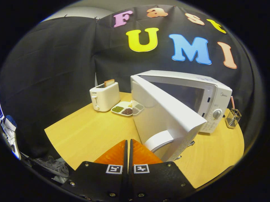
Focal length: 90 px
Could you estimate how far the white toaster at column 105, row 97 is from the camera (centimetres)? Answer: approximately 53.1cm
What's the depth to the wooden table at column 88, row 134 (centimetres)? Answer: approximately 36.7cm
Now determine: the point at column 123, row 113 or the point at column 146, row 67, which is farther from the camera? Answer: the point at column 146, row 67
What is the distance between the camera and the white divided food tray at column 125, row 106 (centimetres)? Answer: approximately 59.8cm
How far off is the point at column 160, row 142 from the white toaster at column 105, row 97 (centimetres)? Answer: approximately 47.9cm
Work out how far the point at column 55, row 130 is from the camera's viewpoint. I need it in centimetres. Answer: approximately 36.4cm
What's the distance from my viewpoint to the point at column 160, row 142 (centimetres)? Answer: approximately 11.4cm
